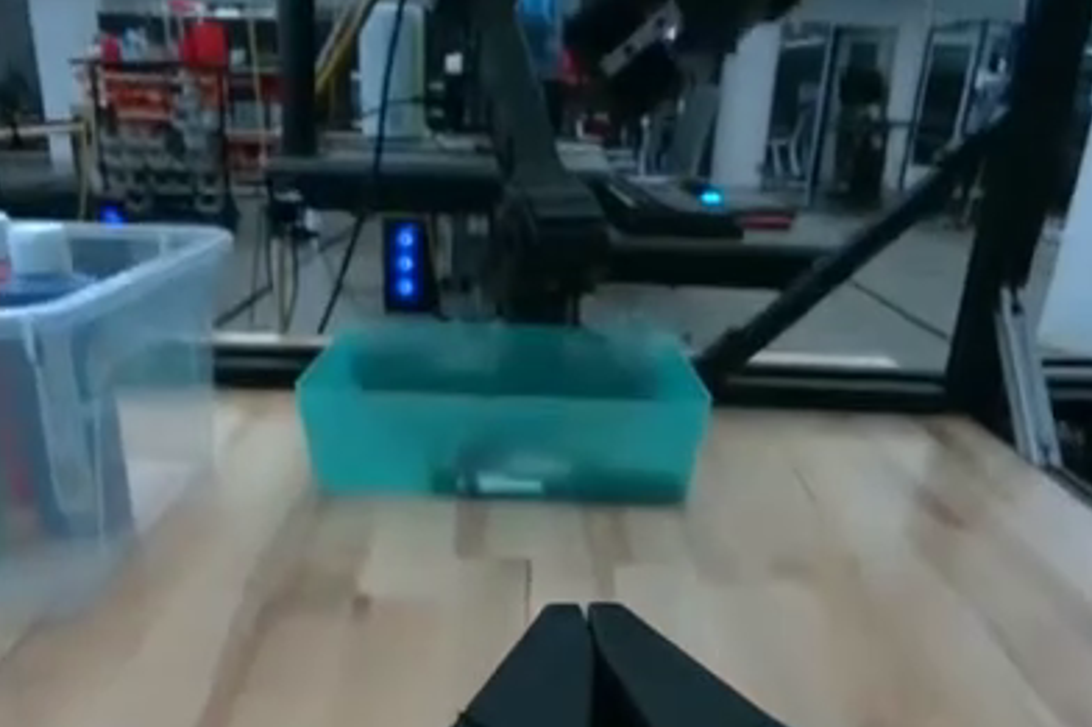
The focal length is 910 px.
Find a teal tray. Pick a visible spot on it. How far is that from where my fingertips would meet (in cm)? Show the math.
Where the fingertips would meet: pixel (587, 640), depth ≈ 11.0 cm
Teal tray: pixel (449, 408), depth ≈ 54.6 cm
Ahead = object depth - fingertip depth = 54.6 - 11.0 = 43.6 cm
Right of the fingertips ≈ -4.2 cm
Down from the fingertips ≈ -6.4 cm
Distance = sqrt(ahead^2 + right^2 + down^2) = sqrt(43.6^2 + (-4.2)^2 + (-6.4)^2) = 44.3 cm
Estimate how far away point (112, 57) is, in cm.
402.2
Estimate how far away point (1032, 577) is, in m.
0.49
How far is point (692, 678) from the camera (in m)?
0.08
